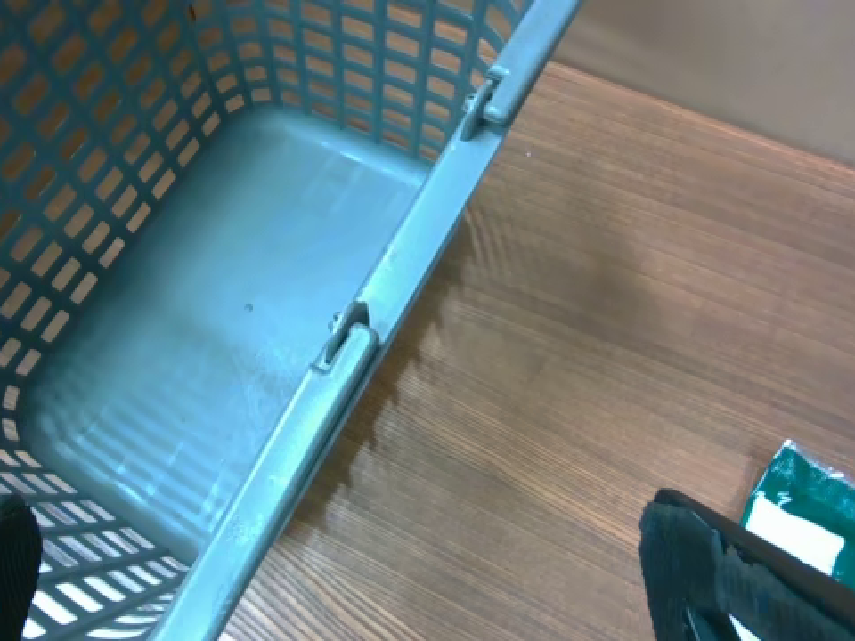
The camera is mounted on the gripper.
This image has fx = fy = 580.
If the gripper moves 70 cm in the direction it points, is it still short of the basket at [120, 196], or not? Nope.
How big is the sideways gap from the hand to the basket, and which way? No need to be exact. 17 cm left, more or less.
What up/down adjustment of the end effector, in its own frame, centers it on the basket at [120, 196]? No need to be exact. It's 4 cm down in the gripper's frame.
